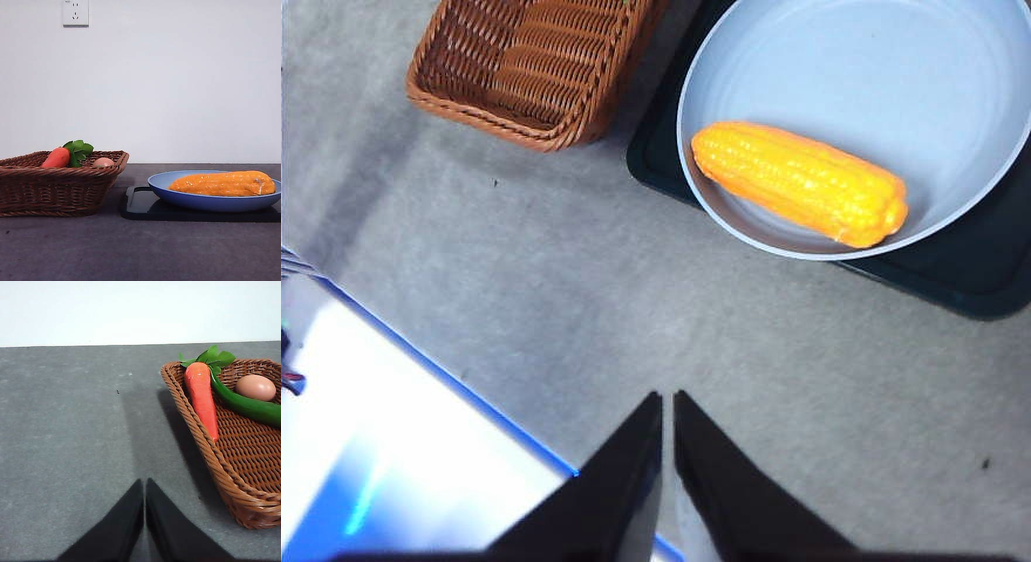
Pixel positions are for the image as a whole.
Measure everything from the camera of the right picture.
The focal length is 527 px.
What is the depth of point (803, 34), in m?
0.350
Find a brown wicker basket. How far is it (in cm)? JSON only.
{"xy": [533, 60], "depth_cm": 44.7}
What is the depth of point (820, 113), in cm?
33.3
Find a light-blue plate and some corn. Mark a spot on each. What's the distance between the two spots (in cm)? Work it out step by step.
Light-blue plate: pixel (843, 60), depth ≈ 33.5 cm
Corn: pixel (799, 180), depth ≈ 28.6 cm
Offset across the image ≈ 9.4 cm
Depth offset = 33.5 − 28.6 = 4.9 cm
Distance = √(offset across the image² + depth offset²) = √(9.4² + 4.9²) = 10.6 cm
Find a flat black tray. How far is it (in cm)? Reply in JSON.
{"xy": [984, 264], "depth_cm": 27.9}
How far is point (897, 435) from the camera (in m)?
0.279
